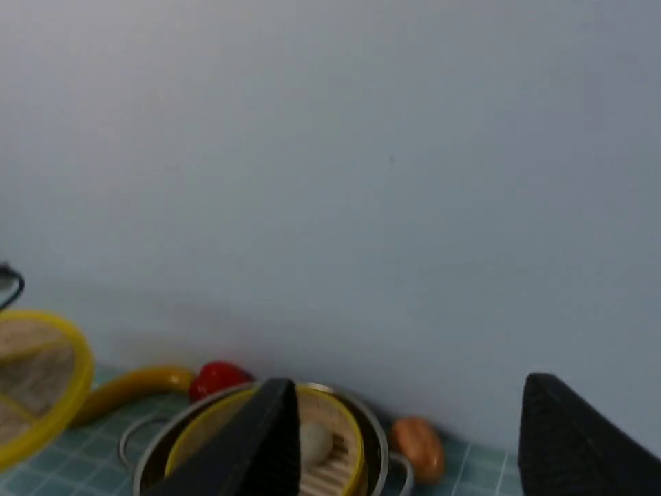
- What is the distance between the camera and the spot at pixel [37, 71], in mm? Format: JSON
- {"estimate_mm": 777}
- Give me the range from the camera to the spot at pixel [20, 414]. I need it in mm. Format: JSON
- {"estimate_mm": 643}
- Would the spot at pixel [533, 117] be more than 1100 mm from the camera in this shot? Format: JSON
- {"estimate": false}
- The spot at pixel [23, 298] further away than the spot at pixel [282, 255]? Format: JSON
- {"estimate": true}
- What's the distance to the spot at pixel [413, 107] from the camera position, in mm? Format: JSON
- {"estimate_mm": 608}
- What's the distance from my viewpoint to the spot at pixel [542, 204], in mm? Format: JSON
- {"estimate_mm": 602}
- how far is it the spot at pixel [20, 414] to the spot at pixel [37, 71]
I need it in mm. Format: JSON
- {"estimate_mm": 396}
